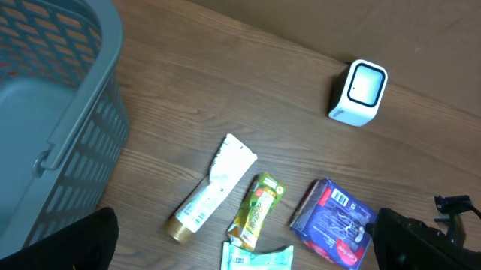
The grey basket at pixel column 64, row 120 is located 179 mm from the end effector's fingertips.
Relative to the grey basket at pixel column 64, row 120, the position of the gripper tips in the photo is lower.
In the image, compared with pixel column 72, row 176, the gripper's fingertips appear lower.
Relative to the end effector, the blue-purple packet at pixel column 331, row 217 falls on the right.
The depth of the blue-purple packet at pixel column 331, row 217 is 446 mm.
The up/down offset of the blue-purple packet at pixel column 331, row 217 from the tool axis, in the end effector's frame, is 260 mm down.
